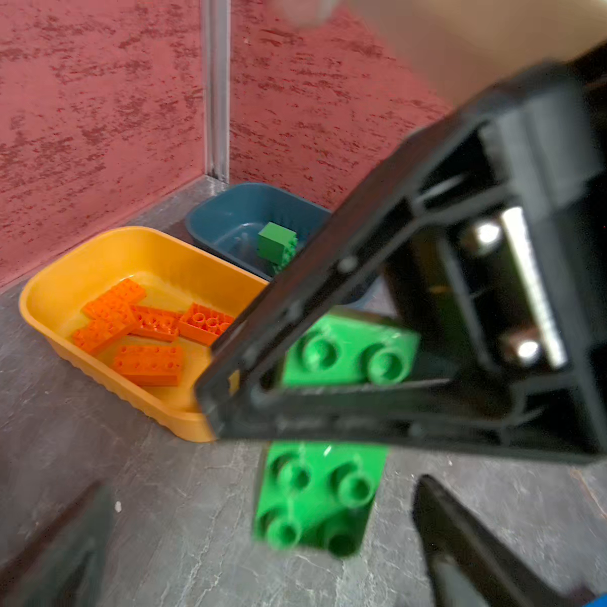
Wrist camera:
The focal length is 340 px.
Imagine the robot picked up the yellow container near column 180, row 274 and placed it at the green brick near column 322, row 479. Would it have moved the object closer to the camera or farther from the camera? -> Closer
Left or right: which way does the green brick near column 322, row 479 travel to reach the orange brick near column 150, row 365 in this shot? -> Left
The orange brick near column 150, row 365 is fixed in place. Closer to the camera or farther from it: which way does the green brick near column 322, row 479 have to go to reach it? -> Farther
